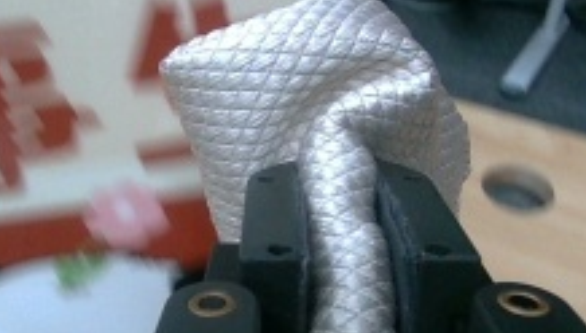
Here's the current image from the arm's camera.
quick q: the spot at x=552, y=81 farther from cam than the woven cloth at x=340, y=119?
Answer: yes
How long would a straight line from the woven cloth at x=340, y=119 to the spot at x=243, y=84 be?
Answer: approximately 1.8 cm
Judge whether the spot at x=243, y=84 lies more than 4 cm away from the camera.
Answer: yes
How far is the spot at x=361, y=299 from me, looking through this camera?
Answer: approximately 8.4 cm
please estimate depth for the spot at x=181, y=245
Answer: approximately 16.3 cm
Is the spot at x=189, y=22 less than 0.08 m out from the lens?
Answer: no
